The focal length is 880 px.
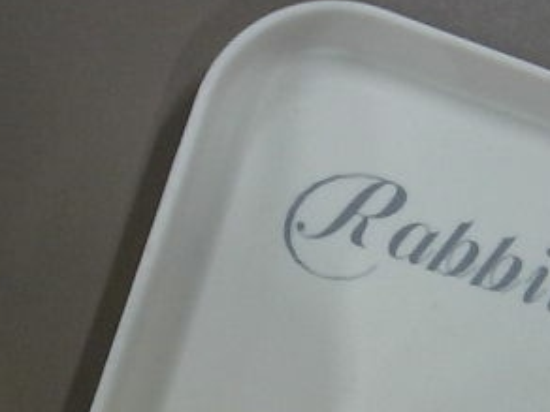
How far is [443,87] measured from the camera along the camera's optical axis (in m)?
0.216

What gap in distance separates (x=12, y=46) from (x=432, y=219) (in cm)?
10.7

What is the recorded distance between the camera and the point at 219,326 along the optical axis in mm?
201

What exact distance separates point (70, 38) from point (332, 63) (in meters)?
0.062

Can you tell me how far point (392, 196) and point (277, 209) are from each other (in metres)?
0.028

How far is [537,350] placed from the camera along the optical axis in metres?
0.214

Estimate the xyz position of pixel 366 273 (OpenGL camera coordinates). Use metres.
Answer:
(0.022, -0.016, -0.208)

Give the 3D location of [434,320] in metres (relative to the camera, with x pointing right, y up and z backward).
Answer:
(0.038, -0.027, -0.210)

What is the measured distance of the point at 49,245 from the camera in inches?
7.76

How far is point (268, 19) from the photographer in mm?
200

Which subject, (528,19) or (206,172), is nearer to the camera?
(206,172)

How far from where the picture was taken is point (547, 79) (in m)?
0.212

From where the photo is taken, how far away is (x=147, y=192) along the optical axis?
0.203 m

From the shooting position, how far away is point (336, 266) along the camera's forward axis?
8.17 inches

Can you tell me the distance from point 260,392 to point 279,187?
0.048 m

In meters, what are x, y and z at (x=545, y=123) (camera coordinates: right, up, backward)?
(0.067, 0.021, -0.221)

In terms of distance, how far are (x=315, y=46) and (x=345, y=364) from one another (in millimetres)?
76

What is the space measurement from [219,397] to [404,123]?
79 mm

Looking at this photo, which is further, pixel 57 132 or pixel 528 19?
pixel 528 19

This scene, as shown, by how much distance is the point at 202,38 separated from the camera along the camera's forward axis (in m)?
0.209
